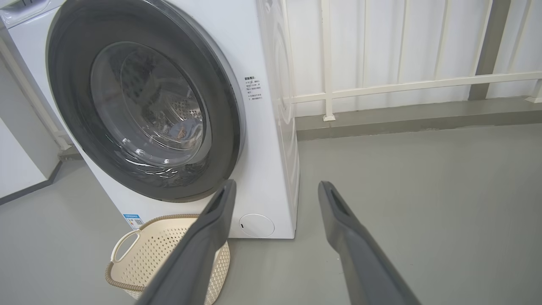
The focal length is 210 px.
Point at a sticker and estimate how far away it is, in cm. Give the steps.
Location: (253, 84)
Endpoints: (251, 76), (255, 99)
Apparent size = √((255 − 251)² + (99 − 76)²) = 23 px
Actual size ≈ 4.5 cm
Depth = focal length × actual size / apparent size = 210 × 4.5 / 23 = 41.1 cm
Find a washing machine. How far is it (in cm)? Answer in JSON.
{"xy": [147, 136], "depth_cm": 58.5}
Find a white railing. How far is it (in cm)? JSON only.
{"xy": [471, 79], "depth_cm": 102.3}
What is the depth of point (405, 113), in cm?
115.0
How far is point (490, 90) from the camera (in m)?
1.09
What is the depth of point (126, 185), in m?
0.56
